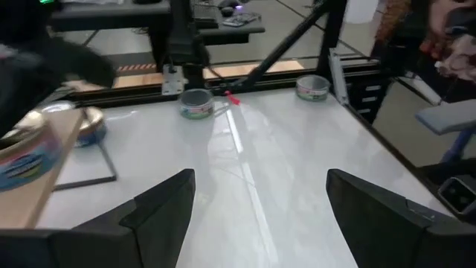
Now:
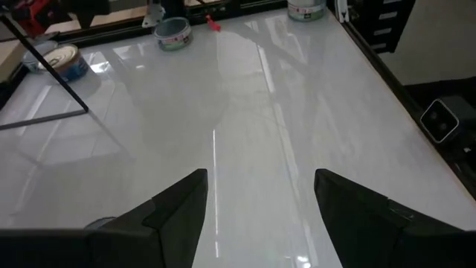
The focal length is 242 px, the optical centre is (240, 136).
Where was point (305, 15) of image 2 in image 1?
[314, 96]
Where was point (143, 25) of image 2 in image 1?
[164, 93]
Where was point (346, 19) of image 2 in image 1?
[346, 102]
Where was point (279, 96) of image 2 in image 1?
[312, 168]
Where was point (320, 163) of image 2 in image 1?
hidden
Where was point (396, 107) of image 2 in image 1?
[412, 180]
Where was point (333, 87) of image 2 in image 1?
[356, 161]
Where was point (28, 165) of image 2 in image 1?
hidden
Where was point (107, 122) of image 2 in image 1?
[142, 190]
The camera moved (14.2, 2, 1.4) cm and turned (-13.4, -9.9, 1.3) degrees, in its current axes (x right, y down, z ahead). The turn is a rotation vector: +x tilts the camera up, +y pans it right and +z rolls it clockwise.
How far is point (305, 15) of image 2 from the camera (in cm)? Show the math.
In image 1: (314, 96)
Lens distortion: small
Without the rotation = (314, 96) rotated by (13.4, 9.9, -1.3) degrees = (369, 26)
Shift in x = 369 - 305 = 64 px
Pixels from centre = 369 - 240 = 129 px
Depth = (focal length * move right - pixels from centre * move ahead) / shift = (242 * 14.2 - 129 * 1.4) / 64 = (3436.4 - 180.6) / 64 = 3255.8 / 64 = 50.9 cm
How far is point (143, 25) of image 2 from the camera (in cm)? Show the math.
In image 1: (164, 93)
Lens distortion: small
Without the rotation = (164, 93) rotated by (13.4, 9.9, -1.3) degrees = (203, 35)
Shift in x = 203 - 143 = 60 px
Pixels from centre = 203 - 240 = -37 px
Depth = (focal length * move right - pixels from centre * move ahead) / shift = (242 * 14.2 - (-37) * 1.4) / 60 = (3436.4 - (-51.8)) / 60 = 3488.2 / 60 = 58.1 cm
